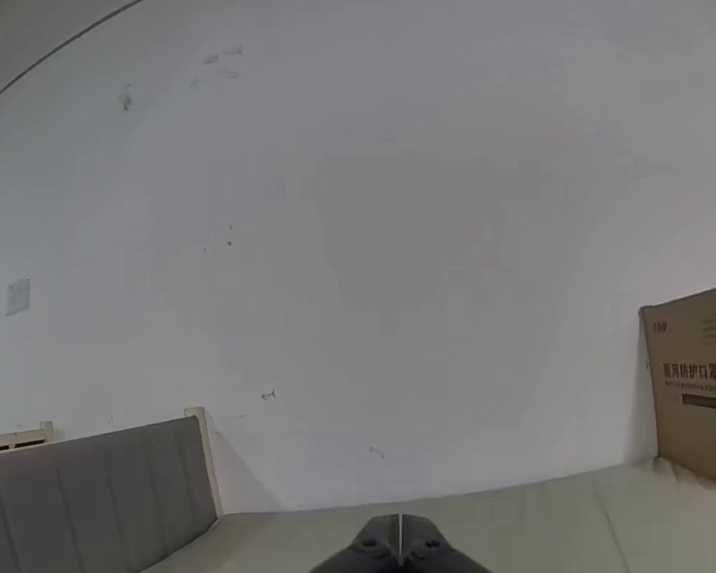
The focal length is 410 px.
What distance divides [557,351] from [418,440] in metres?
0.518

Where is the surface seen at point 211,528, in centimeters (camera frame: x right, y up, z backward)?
(-48.7, -74.3, -110.0)

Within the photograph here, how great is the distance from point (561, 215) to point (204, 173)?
51.20 inches

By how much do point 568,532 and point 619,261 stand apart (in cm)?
89.0

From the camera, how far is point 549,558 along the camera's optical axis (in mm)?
601

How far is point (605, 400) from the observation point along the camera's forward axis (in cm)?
110.1

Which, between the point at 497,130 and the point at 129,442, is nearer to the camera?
the point at 129,442

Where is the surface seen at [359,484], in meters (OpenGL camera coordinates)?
(-0.005, -0.621, -1.196)

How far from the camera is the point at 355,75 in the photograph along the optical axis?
4.832 ft

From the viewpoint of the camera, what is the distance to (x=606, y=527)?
0.649m

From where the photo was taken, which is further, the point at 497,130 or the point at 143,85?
the point at 143,85

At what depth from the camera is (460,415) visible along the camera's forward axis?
46.47 inches

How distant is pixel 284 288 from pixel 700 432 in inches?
52.58

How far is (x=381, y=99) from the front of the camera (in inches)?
56.32

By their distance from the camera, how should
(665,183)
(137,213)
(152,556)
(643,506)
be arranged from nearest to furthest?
(643,506) → (152,556) → (665,183) → (137,213)

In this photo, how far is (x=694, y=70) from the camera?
4.080 feet

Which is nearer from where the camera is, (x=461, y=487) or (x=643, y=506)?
(x=643, y=506)

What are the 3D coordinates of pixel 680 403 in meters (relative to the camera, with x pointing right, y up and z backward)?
(0.916, -0.310, -0.894)

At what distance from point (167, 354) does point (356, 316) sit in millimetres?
718

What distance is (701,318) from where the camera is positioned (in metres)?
0.782

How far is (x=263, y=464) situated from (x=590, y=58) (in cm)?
196.0

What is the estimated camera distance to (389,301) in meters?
1.286

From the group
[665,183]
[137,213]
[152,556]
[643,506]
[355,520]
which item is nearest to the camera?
[643,506]
